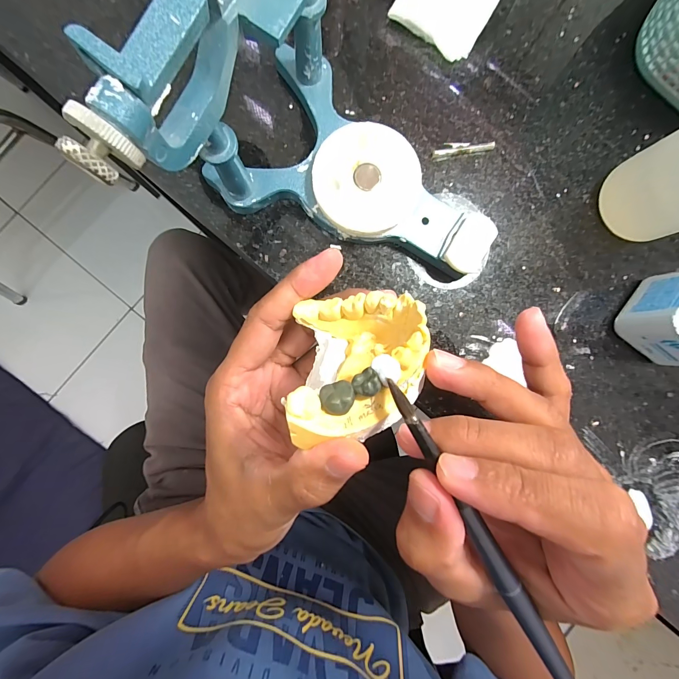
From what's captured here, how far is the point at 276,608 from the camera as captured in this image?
0.26m

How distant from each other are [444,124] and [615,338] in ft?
0.52

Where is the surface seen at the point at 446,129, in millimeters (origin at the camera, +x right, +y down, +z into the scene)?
(61, -120, 186)

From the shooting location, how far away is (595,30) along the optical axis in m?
0.19

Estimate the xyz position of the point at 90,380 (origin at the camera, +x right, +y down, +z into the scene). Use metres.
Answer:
(-0.724, 0.121, 0.946)

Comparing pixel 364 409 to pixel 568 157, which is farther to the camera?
pixel 568 157

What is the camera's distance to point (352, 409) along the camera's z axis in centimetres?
11.2

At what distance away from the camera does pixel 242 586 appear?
27.7 cm

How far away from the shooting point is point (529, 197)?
0.19 metres

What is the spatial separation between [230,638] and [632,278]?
341 mm

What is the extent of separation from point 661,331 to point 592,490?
127 millimetres

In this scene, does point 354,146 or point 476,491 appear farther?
point 354,146

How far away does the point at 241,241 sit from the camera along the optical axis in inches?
7.08

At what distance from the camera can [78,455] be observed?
3.070 ft

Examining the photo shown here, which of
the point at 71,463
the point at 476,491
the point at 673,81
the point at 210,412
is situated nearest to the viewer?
the point at 476,491

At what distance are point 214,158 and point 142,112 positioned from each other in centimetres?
4.6

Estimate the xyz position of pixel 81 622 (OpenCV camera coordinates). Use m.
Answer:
(-0.173, 0.189, 0.217)

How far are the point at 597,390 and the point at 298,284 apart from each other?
18.4 centimetres

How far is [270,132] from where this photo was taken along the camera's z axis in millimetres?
181

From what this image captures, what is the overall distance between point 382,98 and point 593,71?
126 mm

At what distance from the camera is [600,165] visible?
7.48 inches

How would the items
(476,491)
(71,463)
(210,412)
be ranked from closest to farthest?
(476,491)
(210,412)
(71,463)

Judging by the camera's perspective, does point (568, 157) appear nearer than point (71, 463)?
Yes
